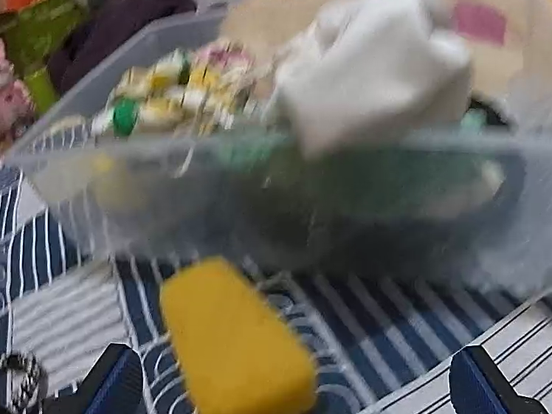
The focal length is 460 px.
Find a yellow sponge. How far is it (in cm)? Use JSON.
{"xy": [246, 367], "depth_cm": 13.3}
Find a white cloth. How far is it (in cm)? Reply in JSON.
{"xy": [381, 68], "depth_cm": 11.9}
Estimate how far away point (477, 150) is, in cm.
12.2
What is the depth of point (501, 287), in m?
0.17
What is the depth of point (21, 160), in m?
0.19
